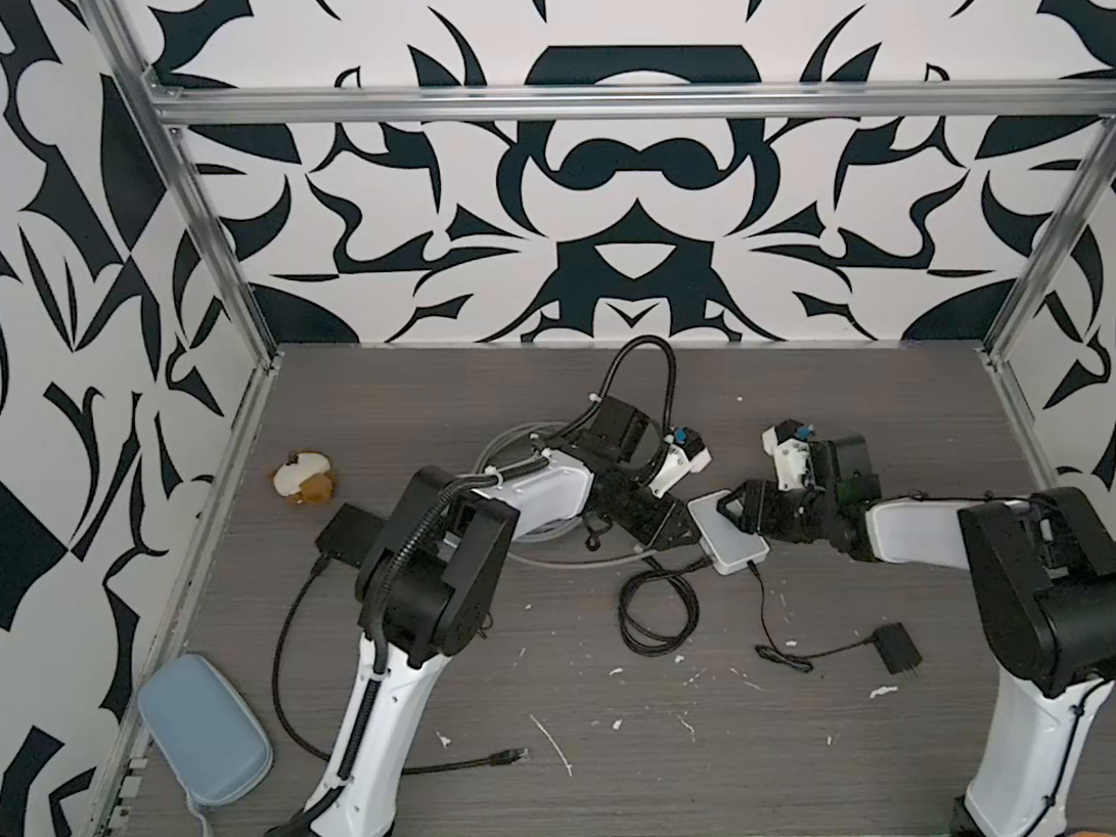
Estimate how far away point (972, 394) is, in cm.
122.6
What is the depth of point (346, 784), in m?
0.629
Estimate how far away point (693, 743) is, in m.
0.855
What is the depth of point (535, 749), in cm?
84.7
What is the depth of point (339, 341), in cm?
127.7
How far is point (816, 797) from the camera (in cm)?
82.1
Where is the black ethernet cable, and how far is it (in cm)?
(516, 755), 83.4 cm
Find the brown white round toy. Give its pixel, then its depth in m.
(308, 479), 1.040 m
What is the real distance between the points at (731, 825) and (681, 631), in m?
0.213
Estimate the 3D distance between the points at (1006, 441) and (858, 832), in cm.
62.6
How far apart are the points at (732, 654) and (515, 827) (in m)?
0.307
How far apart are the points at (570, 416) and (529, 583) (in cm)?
28.0
